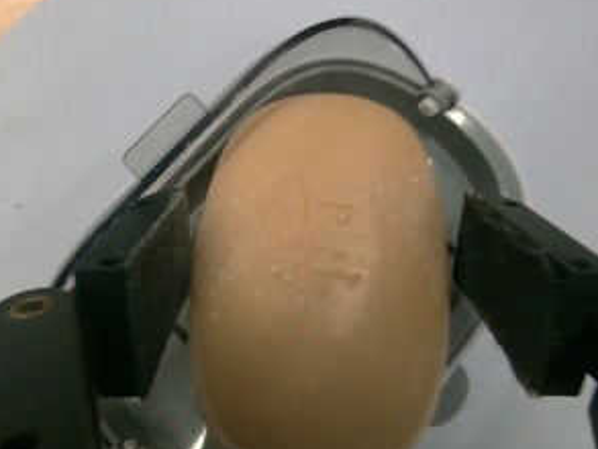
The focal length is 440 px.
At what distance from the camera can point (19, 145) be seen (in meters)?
0.16

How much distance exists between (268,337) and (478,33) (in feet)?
0.52

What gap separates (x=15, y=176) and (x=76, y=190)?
0.02 metres

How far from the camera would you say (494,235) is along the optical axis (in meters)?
0.09

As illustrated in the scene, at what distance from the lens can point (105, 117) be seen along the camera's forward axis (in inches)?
6.51

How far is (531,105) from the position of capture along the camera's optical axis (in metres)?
0.17

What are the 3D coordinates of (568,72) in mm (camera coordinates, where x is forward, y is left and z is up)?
(178, -108, 61)

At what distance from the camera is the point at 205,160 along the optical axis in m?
0.11

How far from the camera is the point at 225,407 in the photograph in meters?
0.08

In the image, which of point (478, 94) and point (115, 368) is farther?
point (478, 94)

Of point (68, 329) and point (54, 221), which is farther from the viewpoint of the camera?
point (54, 221)

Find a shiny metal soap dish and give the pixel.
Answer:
[488,154]

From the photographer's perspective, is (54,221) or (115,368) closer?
(115,368)

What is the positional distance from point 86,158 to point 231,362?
0.12m

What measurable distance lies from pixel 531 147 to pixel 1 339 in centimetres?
17.6

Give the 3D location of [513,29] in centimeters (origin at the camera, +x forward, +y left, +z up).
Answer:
(18.0, -8.7, 7.9)

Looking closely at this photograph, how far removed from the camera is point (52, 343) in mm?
62

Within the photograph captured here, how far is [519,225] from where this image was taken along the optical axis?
86mm
